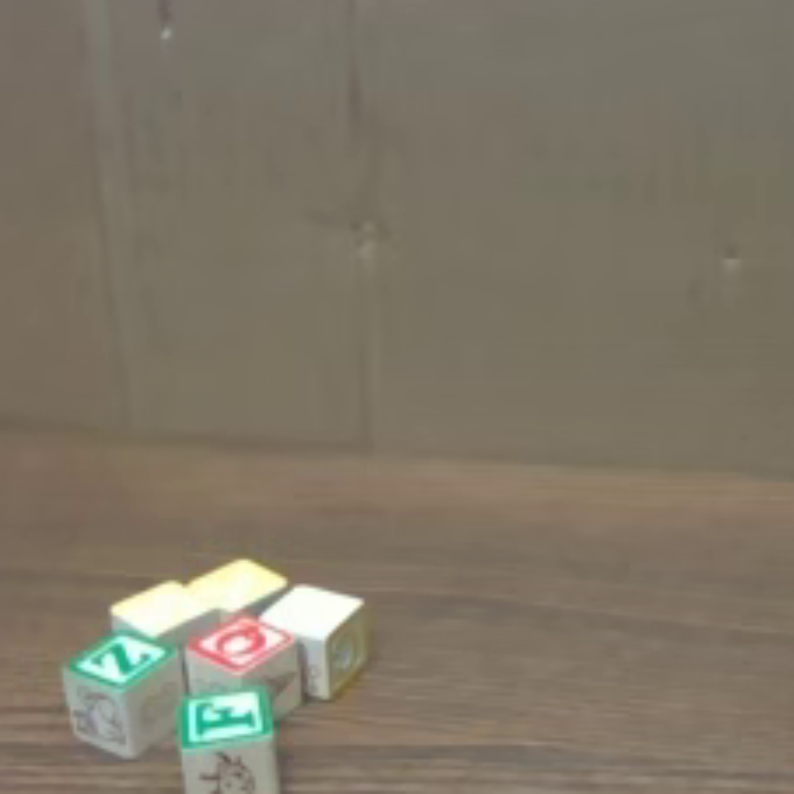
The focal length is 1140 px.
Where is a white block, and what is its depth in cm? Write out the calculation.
Pixel: (124, 676)
Edge pixels: (75, 725), (177, 664)
Size in pixels = sqrt((177 - 75)^2 + (725 - 664)^2) = 119 px
Physical size: about 4.2 cm
Depth = focal length * physical size / size in pixels = 1140 * 4.2 / 119 = 40.2 cm
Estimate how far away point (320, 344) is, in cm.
64.7
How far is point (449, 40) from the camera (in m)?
0.573
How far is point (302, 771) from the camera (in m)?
0.400
